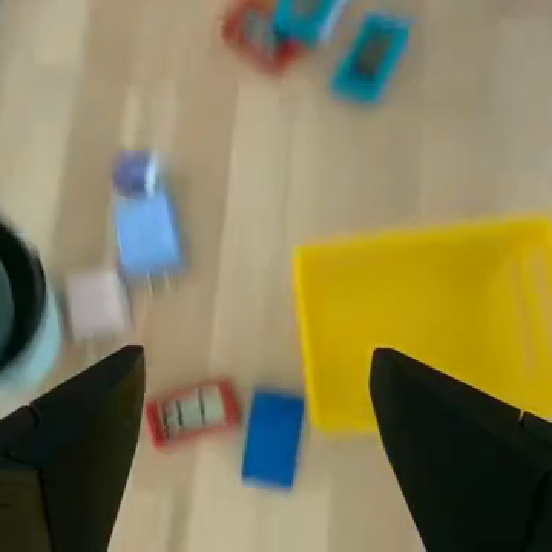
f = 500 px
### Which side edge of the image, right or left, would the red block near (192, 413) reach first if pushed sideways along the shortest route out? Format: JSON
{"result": "left"}

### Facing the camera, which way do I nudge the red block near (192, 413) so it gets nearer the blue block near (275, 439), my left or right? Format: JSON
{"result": "left"}

